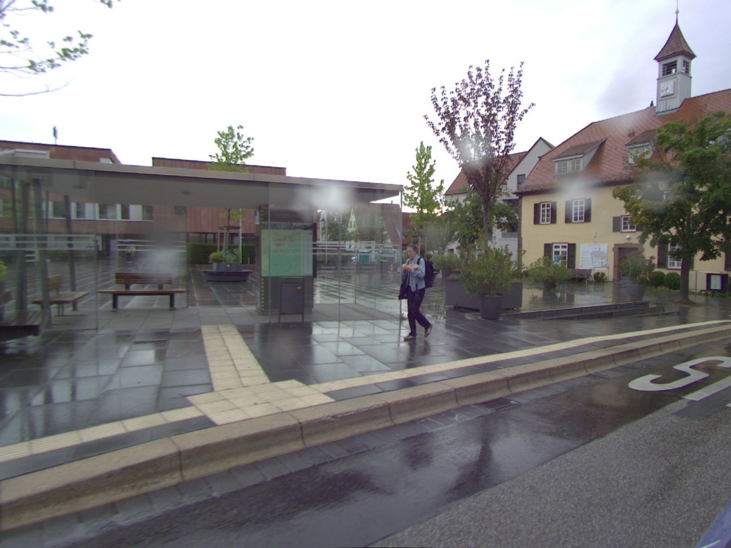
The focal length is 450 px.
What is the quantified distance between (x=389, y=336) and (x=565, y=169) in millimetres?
31064

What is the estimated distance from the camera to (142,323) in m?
8.75

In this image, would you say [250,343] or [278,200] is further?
[278,200]

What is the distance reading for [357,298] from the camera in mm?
13375

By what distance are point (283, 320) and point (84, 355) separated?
3.88 metres

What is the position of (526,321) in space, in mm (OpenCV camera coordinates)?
(3660, 1042, 10148)

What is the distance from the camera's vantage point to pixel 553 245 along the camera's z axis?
32970 mm

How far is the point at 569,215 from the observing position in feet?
104

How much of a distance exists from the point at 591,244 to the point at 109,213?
4784 centimetres

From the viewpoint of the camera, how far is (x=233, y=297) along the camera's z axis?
69.1 feet

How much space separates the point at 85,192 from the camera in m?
8.98

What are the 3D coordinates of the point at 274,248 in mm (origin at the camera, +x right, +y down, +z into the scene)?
(-2054, -555, 10406)

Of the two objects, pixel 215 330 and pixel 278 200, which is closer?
pixel 215 330

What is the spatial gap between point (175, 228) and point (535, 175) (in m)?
32.8

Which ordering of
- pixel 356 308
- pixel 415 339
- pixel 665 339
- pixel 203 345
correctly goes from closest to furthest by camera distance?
pixel 203 345
pixel 415 339
pixel 665 339
pixel 356 308

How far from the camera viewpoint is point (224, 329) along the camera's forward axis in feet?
27.5

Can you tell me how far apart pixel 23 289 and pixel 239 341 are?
5.95m

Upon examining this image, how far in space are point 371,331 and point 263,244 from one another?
11.2 ft

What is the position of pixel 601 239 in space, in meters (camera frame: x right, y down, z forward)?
(15.96, -2.25, 29.85)

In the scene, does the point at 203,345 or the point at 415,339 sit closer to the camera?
the point at 203,345

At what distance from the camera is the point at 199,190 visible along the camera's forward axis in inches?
365

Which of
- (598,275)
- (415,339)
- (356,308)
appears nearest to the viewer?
(415,339)

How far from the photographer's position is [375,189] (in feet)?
33.3
